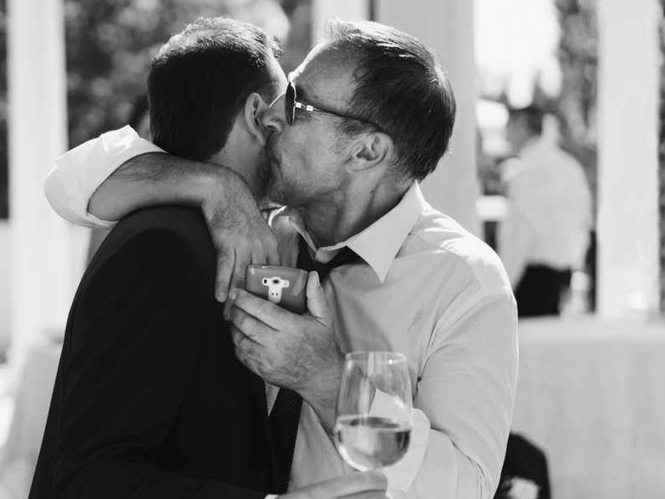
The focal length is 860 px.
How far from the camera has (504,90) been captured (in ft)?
70.6

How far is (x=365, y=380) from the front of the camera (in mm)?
1473

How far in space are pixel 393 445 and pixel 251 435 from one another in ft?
1.09

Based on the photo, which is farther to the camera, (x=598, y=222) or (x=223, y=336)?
(x=598, y=222)

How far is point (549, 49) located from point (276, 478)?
16198 mm

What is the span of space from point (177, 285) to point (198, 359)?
157mm

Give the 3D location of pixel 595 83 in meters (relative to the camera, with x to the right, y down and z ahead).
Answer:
(4.65, -2.95, 15.59)

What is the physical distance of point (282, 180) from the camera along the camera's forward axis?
6.73ft

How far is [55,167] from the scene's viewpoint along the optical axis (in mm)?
2038

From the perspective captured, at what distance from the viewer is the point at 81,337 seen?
1509mm

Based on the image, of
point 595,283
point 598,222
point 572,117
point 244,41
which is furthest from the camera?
point 572,117

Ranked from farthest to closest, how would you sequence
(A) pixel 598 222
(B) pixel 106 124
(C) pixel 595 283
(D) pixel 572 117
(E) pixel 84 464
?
(B) pixel 106 124 → (D) pixel 572 117 → (C) pixel 595 283 → (A) pixel 598 222 → (E) pixel 84 464

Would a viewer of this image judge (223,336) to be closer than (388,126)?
Yes

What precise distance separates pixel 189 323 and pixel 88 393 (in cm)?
21

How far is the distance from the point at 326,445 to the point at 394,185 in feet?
2.12

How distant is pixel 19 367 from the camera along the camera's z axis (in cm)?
888

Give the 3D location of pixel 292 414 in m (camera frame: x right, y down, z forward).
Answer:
(-0.09, 0.38, 1.96)

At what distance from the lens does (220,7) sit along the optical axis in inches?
1024

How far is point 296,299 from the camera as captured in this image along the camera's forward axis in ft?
5.48

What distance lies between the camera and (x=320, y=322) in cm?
169

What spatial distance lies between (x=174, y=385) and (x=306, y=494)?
0.96ft

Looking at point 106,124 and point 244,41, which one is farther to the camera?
point 106,124

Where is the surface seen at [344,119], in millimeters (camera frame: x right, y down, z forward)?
(27, -295, 1974)
